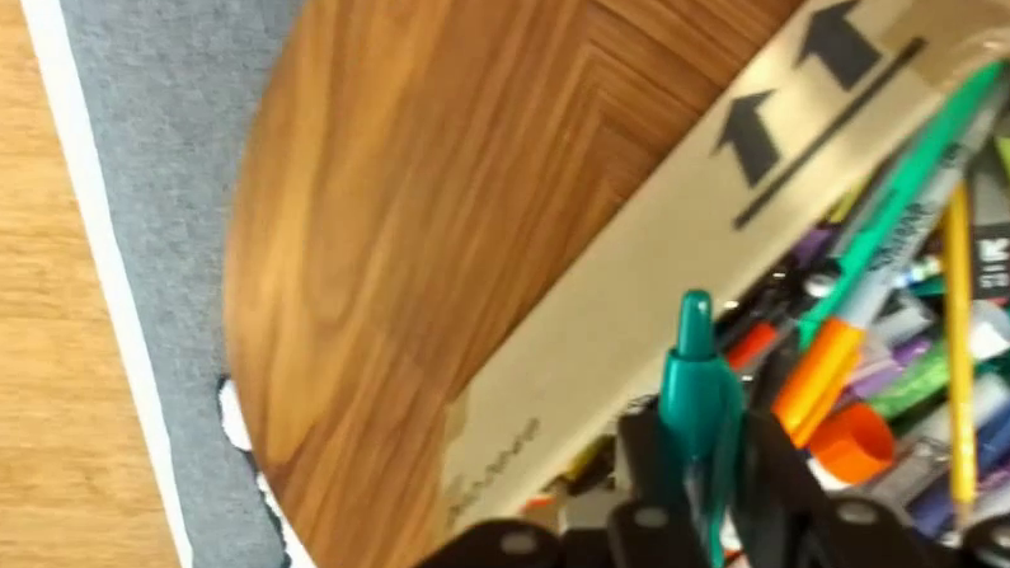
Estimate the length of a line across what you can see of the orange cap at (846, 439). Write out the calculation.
Physical size ≈ 2.8 cm
Edge pixels: (828, 414), (873, 478)
Apparent size = √((873 − 828)² + (478 − 414)²) = 78 px
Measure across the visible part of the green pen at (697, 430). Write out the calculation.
Physical size ≈ 1.4 cm
Edge pixels: (663, 430), (743, 430)
Apparent size = 743 − 663 = 80 px
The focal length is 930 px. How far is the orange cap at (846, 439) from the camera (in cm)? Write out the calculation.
Depth = focal length × physical size / apparent size = 930 × 2.8 / 78 = 33.4 cm
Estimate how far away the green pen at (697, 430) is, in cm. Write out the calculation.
Depth = focal length × physical size / apparent size = 930 × 1.4 / 80 = 16.3 cm
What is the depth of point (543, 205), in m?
0.333
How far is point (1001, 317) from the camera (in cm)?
31.7
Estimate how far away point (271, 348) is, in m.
0.369
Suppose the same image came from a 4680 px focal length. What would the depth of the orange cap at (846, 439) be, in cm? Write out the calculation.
Depth = focal length × physical size / apparent size = 4680 × 2.8 / 78 = 168.0 cm
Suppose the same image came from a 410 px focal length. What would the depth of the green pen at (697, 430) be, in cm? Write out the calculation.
Depth = focal length × physical size / apparent size = 410 × 1.4 / 80 = 7.2 cm
